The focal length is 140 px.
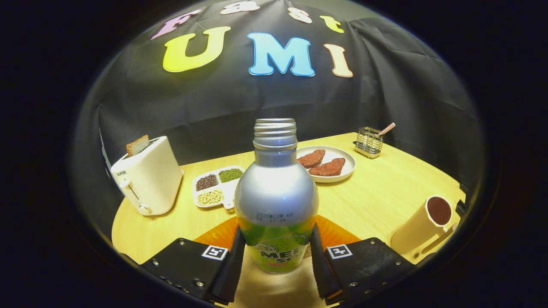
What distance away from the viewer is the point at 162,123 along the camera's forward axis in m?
0.397

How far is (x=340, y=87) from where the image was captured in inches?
25.09

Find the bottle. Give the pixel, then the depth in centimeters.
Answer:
(276, 201), 7.8 centimeters

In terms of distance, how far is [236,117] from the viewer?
0.513m

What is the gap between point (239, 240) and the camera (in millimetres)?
90

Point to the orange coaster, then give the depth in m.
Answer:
(216,235), 0.090 m

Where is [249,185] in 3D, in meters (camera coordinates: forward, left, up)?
(0.085, 0.018, -0.018)

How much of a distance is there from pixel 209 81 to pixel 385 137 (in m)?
1.015

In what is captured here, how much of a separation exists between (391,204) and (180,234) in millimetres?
477

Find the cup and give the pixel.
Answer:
[424,224]

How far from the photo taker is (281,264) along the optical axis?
10.3 centimetres

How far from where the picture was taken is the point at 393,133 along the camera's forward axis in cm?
64.0

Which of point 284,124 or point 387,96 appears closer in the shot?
point 284,124

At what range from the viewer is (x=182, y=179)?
0.389 m

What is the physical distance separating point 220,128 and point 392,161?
0.678 m

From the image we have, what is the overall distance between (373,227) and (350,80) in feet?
2.878

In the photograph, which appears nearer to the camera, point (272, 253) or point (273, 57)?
point (272, 253)

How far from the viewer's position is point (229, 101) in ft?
1.558

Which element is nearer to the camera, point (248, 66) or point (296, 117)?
point (248, 66)

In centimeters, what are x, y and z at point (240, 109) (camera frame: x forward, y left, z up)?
(50.5, 14.9, 22.7)
